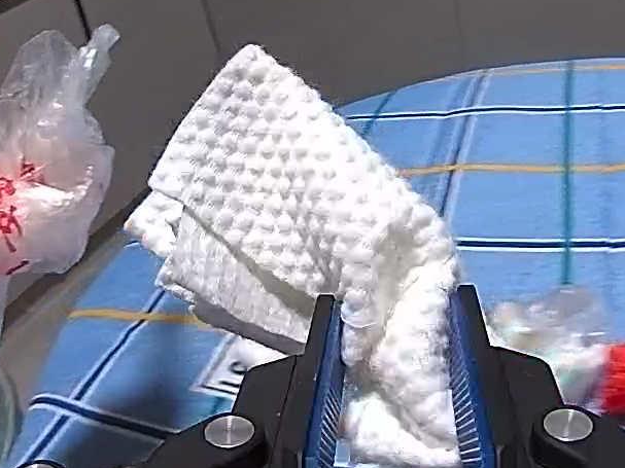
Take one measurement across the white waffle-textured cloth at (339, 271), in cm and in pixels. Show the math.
True span ≈ 4.4 cm
Endpoints: (273, 347), (411, 190)
Span in the image = √((411 - 273)² + (347 - 190)²) = 209 px
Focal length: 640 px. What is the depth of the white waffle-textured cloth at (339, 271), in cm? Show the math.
Depth = focal length × true span / span in the image = 640 × 4.4 / 209 = 13.5 cm
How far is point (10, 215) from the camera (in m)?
0.172
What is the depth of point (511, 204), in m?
0.393
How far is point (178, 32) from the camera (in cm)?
179.8
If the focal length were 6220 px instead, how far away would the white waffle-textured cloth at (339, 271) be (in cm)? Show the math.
Depth = focal length × true span / span in the image = 6220 × 4.4 / 209 = 130.9 cm
